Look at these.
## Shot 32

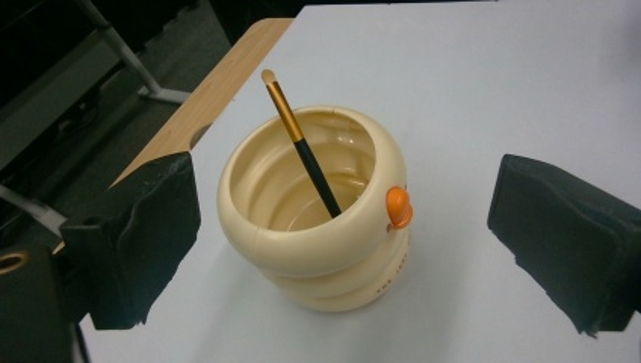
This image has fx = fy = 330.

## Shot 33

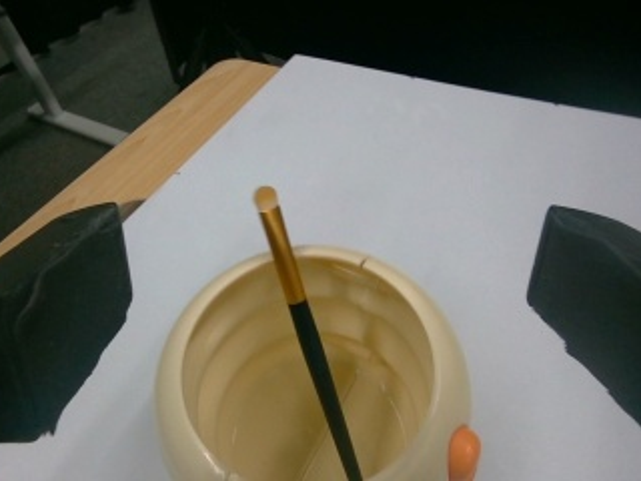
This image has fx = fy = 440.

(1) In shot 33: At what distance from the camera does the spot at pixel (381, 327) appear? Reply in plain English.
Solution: The camera sees the spot at pixel (381, 327) at a depth of 19.0 cm.
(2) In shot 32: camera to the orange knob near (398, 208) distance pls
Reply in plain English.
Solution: In camera coordinates, the orange knob near (398, 208) has a depth of 15.0 cm.
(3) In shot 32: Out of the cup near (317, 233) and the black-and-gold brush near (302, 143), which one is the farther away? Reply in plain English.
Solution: Depth comparison of the cup near (317, 233) and the black-and-gold brush near (302, 143): the farther is the black-and-gold brush.
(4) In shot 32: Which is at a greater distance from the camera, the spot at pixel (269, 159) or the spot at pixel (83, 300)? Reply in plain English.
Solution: From the camera's viewpoint, the farther of the spot at pixel (269, 159) and the spot at pixel (83, 300) is the spot at pixel (269, 159).
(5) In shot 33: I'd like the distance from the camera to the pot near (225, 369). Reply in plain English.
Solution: The pot near (225, 369) lies at roughly 19.3 cm from the camera.
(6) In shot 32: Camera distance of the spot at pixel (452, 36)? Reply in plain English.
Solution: As far as I can tell, the spot at pixel (452, 36) is 35.4 cm from the camera.
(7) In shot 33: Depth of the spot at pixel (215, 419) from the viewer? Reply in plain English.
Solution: The spot at pixel (215, 419) has a depth from the camera of 19.2 cm.
